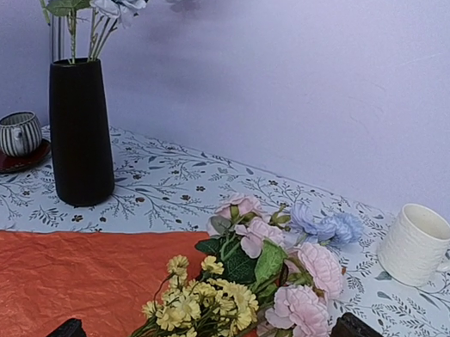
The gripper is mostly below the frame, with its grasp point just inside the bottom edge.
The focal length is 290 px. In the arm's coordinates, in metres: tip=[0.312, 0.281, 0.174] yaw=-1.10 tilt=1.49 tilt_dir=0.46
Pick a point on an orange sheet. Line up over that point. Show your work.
Orange sheet: pixel (4, 287)
Where the gripper would land: below the image
Offset right in the image ≈ -0.217 m
Offset up in the image ≈ 0.122 m
Image right, in the arm's axes = (cos(yaw), sin(yaw)) = (cos(-1.10), sin(-1.10)) = (0.454, -0.891)
Image up, in the arm's axes = (-sin(yaw), cos(yaw)) = (0.891, 0.454)
Move = offset right × image right + offset up × image up = -0.217 × (0.454, -0.891) + 0.122 × (0.891, 0.454) = (0.010, 0.249) m
New position = tip + move = (0.312, 0.281) + (0.010, 0.249) = (0.322, 0.530) m
Length of the move = √(0.010² + 0.249²) = 0.249 m
Lined up before the move (within 0.02 m)? 0.249 ≥ 0.02, so no
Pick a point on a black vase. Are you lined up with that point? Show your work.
Black vase: pixel (79, 127)
Where the gripper would land: below the image
Offset right in the image ≈ -0.166 m
Offset up in the image ≈ 0.304 m
Image right, in the arm's axes = (cos(yaw), sin(yaw)) = (cos(-1.10), sin(-1.10)) = (0.454, -0.891)
Image up, in the arm's axes = (-sin(yaw), cos(yaw)) = (0.891, 0.454)
Move = offset right × image right + offset up × image up = -0.166 × (0.454, -0.891) + 0.304 × (0.891, 0.454) = (0.196, 0.286) m
New position = tip + move = (0.312, 0.281) + (0.196, 0.286) = (0.508, 0.567) m
Length of the move = √(0.196² + 0.286²) = 0.347 m
Lined up (within 0.02 m)? 0.347 ≥ 0.02, so no
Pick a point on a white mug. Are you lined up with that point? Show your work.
White mug: pixel (414, 248)
Where the gripper would land: below the image
Offset right in the image ≈ 0.284 m
Offset up in the image ≈ 0.175 m
Image right, in the arm's axes = (cos(yaw), sin(yaw)) = (cos(-1.10), sin(-1.10)) = (0.454, -0.891)
Image up, in the arm's axes = (-sin(yaw), cos(yaw)) = (0.891, 0.454)
Move = offset right × image right + offset up × image up = 0.284 × (0.454, -0.891) + 0.175 × (0.891, 0.454) = (0.285, -0.174) m
New position = tip + move = (0.312, 0.281) + (0.285, -0.174) = (0.597, 0.107) m
Length of the move = √(0.285² + (-0.174)²) = 0.334 m
Lined up (within 0.02 m)? 0.334 ≥ 0.02, so no
